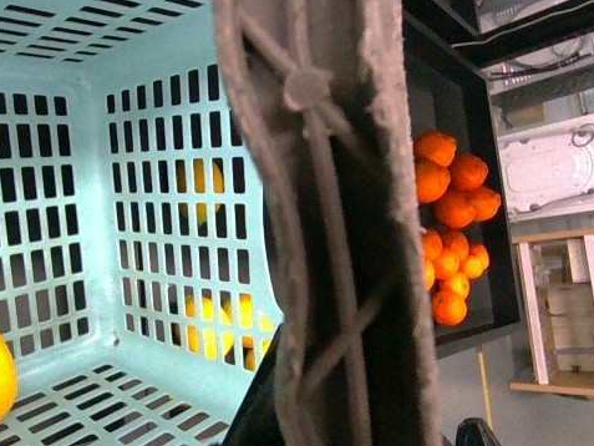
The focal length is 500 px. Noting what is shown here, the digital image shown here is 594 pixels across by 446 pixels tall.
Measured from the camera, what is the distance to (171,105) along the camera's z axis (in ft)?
0.971

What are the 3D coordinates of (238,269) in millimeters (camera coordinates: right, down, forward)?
(-35, 28, 295)

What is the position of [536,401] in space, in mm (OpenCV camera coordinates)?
(39, 30, 84)

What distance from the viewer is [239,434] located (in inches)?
3.43

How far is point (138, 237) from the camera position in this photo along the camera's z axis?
0.328 metres

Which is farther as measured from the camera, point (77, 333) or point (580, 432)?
point (77, 333)

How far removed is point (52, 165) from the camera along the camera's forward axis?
0.317 m

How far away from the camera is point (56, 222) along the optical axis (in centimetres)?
32.2

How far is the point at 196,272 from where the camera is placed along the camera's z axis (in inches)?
12.16

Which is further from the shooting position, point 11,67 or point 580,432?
point 11,67

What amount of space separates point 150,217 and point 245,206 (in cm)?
8.2

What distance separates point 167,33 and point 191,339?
188 millimetres

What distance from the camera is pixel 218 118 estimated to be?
0.291m

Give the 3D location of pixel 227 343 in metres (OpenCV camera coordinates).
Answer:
(-0.043, 0.074, 0.301)

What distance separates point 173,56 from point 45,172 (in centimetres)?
11.7

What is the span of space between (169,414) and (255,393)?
21.4cm

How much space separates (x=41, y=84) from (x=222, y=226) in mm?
148

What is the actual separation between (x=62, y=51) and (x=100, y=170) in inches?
3.26

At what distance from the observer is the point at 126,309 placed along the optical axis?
1.128 ft

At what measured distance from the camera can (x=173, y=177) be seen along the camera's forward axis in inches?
12.03

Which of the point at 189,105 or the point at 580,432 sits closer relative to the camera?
the point at 580,432
